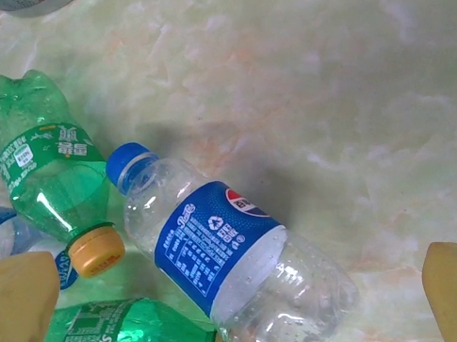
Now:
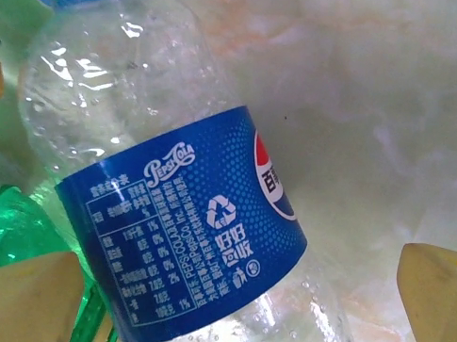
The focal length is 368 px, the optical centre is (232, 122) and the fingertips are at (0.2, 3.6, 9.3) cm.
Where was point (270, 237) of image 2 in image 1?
[246, 224]
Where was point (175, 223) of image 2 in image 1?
[198, 236]
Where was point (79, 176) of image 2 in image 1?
[158, 243]
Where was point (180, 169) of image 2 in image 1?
[191, 214]
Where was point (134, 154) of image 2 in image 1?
[171, 219]
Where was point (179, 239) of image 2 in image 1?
[202, 242]
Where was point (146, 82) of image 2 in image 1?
[166, 190]
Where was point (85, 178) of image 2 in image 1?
[160, 242]
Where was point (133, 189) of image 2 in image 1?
[177, 233]
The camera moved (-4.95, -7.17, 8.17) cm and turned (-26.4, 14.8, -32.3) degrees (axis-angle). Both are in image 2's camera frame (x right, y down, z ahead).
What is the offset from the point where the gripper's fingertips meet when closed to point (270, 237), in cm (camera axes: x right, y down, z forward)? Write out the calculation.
Match in image 1: (246, 224)
Lens distortion: small
Without the rotation = (246, 224) rotated by (26.4, -14.8, 32.3) degrees = (143, 24)
Disparity in y = 24 - 237 = -213 px
Pixels from centre = 24 - 122 = -98 px
Depth = (focal length × move down - pixels from centre × move ahead) / disparity = (368 × (-7.17) - (-98) × 8.17) / (-213) = (-2638.56 - (-800.66)) / (-213) = -1837.9 / (-213) = 8.6 cm
Right of the camera = (x - centre x) × depth / focal length = (270 - 232) × 8.6 / 368 = 0.9 cm
Down from the camera = (y - centre y) × depth / focal length = (237 - 122) × 8.6 / 368 = 2.7 cm
Offset = (right, down, depth) - fingertips = (0.9, 2.7, 8.6) - (0.2, 3.6, 9.3) = (0.7, -0.9, -0.7) cm
Is that point where the fingertips would close? maybe
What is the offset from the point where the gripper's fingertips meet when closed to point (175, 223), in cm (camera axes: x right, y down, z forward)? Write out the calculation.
Match in image 1: (198, 236)
Lens distortion: small
Without the rotation = (198, 236) rotated by (26.4, -14.8, 32.3) degrees = (91, 6)
Disparity in y = 6 - 223 = -217 px
Pixels from centre = 6 - 122 = -116 px
Depth = (focal length × move down - pixels from centre × move ahead) / disparity = (368 × (-7.17) - (-116) × 8.17) / (-217) = (-2638.56 - (-947.72)) / (-217) = -1690.84 / (-217) = 7.8 cm
Right of the camera = (x - centre x) × depth / focal length = (175 - 232) × 7.8 / 368 = -1.2 cm
Down from the camera = (y - centre y) × depth / focal length = (223 - 122) × 7.8 / 368 = 2.1 cm
Offset = (right, down, depth) - fingertips = (-1.2, 2.1, 7.8) - (0.2, 3.6, 9.3) = (-1.4, -1.5, -1.5) cm
Is that point where the fingertips would close? no
